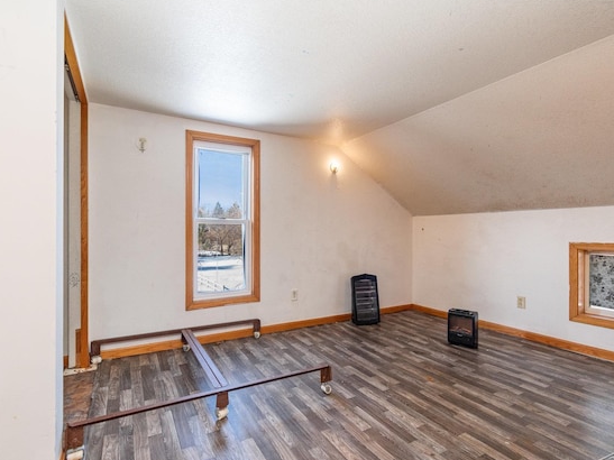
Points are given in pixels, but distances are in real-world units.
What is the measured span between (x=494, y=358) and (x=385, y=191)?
7.76 feet

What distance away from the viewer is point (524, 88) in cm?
229

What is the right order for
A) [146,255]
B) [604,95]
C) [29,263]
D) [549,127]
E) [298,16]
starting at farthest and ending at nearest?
1. [146,255]
2. [549,127]
3. [604,95]
4. [298,16]
5. [29,263]

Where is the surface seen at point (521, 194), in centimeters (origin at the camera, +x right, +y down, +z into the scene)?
(213, -35, 329)

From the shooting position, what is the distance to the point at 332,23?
1.74 m

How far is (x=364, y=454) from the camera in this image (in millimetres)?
1640

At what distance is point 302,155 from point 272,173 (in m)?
0.47

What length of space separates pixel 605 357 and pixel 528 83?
2431 mm

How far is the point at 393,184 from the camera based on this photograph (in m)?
4.25

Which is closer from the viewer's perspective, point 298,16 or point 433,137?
point 298,16

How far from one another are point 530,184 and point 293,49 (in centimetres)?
254

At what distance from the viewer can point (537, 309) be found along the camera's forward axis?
3359 millimetres

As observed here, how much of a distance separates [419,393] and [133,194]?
286 centimetres

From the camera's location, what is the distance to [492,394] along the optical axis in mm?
2256

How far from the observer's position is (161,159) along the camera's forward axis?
305 cm

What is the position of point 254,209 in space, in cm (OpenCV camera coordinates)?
(-58, -23, 353)

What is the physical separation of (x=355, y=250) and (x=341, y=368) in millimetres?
1813

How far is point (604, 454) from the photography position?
165 centimetres

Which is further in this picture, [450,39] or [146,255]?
[146,255]

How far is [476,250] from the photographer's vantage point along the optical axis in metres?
3.94

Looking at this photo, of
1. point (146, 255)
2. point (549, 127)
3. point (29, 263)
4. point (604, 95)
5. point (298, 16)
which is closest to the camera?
point (29, 263)

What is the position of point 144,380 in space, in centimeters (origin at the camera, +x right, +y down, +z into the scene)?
(-123, 113, 241)
